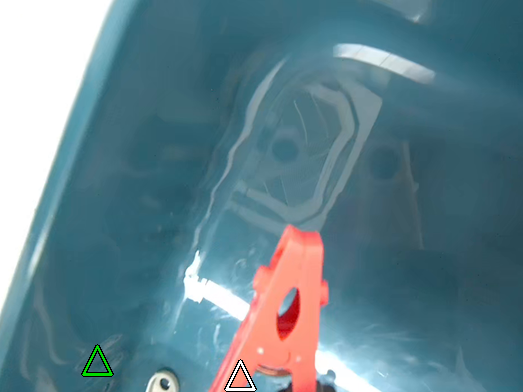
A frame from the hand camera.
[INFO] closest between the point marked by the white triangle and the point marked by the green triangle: The point marked by the white triangle.
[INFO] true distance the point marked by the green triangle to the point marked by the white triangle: 7.7 centimeters.
